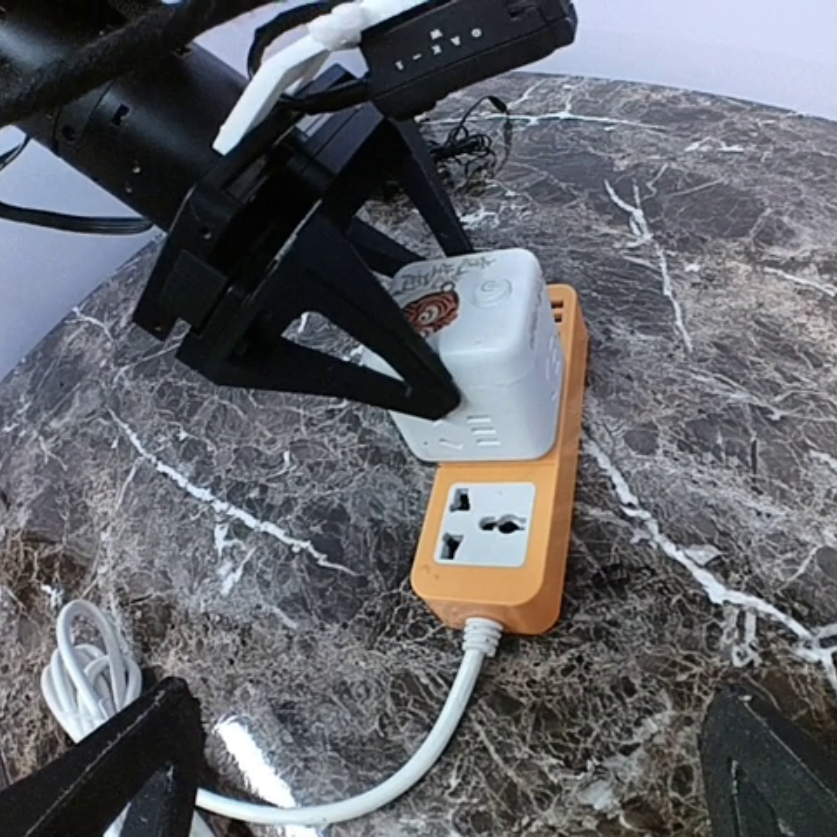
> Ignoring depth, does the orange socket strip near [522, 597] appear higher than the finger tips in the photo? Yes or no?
yes
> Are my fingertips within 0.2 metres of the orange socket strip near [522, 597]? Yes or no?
yes
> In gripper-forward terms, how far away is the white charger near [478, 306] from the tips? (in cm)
12.6
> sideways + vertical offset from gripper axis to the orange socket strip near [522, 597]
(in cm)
2.2 to the right; 4.6 down
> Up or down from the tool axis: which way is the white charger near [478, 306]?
up
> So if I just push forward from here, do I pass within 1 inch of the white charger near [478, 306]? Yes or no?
no
